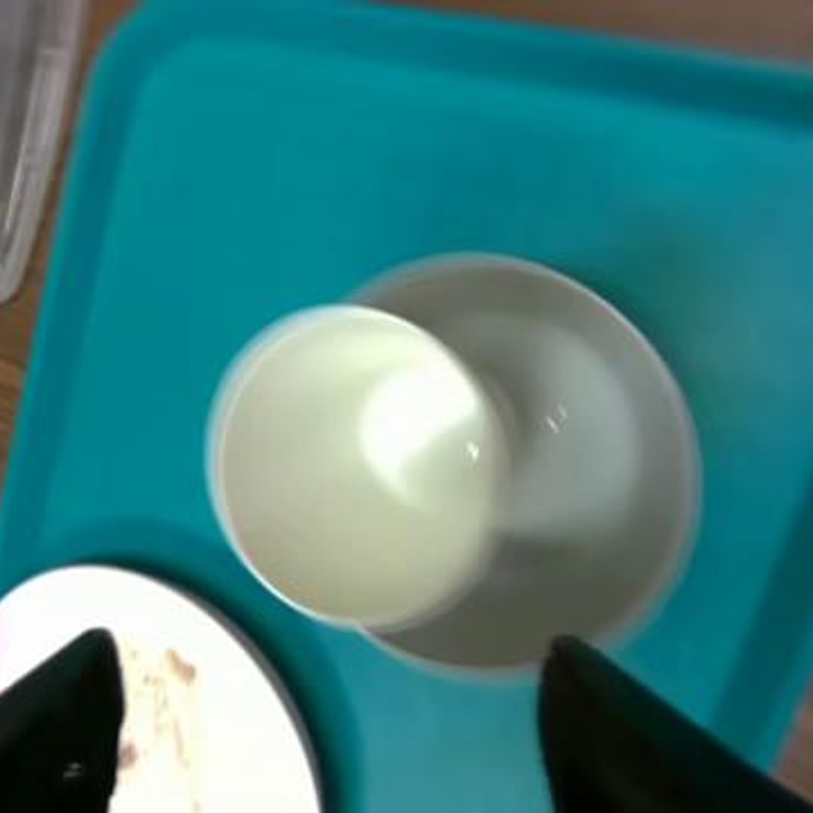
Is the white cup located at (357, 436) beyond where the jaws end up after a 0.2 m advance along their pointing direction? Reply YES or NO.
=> NO
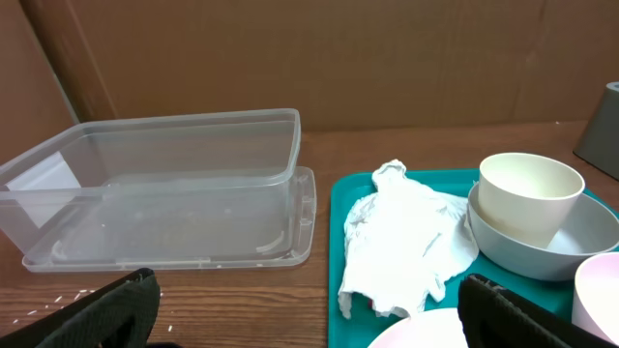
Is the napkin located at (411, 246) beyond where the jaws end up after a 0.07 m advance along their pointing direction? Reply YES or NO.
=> YES
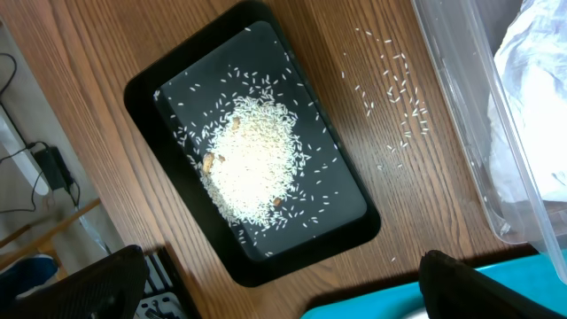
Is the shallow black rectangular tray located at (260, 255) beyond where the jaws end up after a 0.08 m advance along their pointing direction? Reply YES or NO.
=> YES
